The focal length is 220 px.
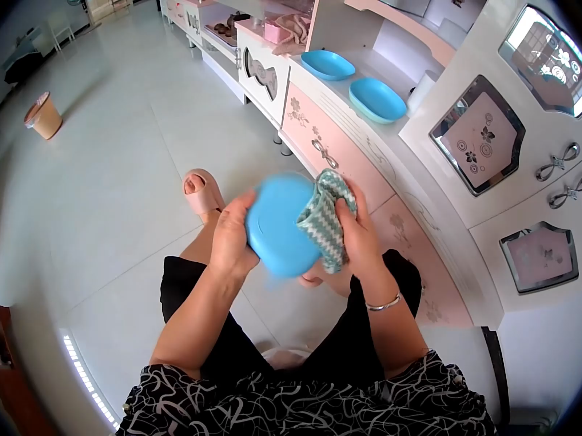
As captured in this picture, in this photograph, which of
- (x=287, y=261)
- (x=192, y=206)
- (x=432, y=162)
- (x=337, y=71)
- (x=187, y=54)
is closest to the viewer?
(x=287, y=261)

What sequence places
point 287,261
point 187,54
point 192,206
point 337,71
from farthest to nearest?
1. point 187,54
2. point 192,206
3. point 337,71
4. point 287,261

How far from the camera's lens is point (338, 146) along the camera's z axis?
562 mm

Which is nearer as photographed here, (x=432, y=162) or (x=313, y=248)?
(x=313, y=248)

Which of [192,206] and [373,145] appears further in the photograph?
[192,206]

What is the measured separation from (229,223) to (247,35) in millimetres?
705

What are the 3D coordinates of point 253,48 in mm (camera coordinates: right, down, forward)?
(-122, -585, 595)

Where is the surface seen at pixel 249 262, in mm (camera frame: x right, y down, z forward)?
(-52, 56, 274)

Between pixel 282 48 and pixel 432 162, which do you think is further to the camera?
pixel 282 48

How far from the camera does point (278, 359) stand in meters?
0.457

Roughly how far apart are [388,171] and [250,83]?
661mm

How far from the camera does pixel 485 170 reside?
0.938 feet

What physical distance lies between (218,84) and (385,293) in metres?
1.174

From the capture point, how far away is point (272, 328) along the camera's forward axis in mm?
652

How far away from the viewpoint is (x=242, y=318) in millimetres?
663

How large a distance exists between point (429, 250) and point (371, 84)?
416 mm

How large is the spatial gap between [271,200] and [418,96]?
40.6 centimetres

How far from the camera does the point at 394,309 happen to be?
259 millimetres

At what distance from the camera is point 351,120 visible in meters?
0.455

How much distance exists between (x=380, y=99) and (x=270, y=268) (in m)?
0.429

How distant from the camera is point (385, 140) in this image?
41.3 centimetres

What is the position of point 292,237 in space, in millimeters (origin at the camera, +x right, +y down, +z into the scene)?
(2, 24, 275)

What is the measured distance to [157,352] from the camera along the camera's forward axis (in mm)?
227
